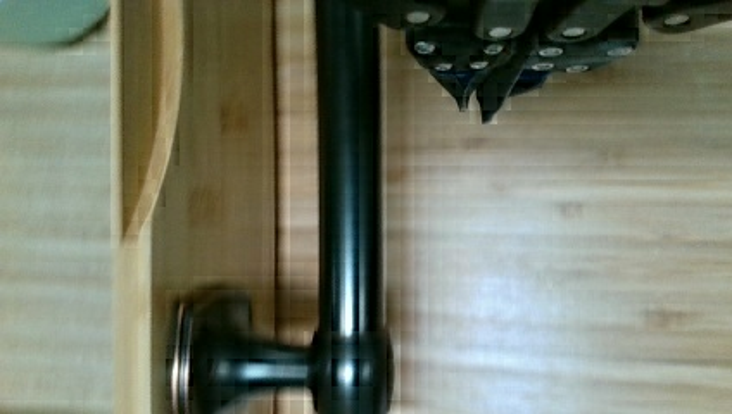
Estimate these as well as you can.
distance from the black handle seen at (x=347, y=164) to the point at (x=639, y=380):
15.2 centimetres
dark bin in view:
NO
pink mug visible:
NO
